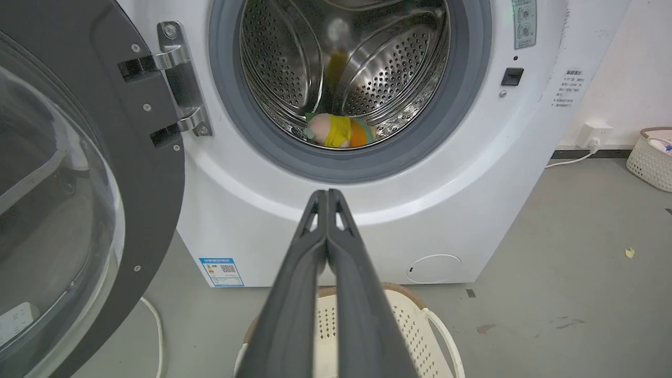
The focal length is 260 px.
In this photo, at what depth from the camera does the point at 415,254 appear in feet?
1.680

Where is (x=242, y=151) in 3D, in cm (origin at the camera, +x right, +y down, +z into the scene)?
(-13.5, -4.7, 38.6)

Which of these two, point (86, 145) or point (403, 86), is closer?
point (86, 145)

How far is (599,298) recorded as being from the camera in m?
0.570

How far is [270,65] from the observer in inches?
26.38

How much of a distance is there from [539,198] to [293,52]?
90.0cm

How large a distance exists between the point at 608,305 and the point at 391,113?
0.695 metres

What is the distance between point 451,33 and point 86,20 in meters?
0.380

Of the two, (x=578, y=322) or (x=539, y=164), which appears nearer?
(x=539, y=164)

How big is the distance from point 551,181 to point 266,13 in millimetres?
1066

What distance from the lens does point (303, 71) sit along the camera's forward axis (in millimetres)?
679

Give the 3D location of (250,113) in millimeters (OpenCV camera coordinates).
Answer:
(-112, -95, 351)

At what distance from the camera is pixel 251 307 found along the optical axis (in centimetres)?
57.5

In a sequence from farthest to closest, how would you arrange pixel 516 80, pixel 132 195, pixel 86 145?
pixel 516 80 > pixel 132 195 > pixel 86 145

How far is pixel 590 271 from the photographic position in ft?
2.051

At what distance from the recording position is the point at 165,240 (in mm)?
334

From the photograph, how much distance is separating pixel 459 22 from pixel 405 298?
418 millimetres

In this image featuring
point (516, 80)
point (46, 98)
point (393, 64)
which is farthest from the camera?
point (393, 64)

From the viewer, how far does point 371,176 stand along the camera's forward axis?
415 millimetres

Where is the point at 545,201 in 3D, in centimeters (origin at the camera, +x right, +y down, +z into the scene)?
(70.1, 6.3, 82.1)

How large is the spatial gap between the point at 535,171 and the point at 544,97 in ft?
0.403

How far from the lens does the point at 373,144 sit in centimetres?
47.2

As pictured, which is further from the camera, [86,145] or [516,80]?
[516,80]
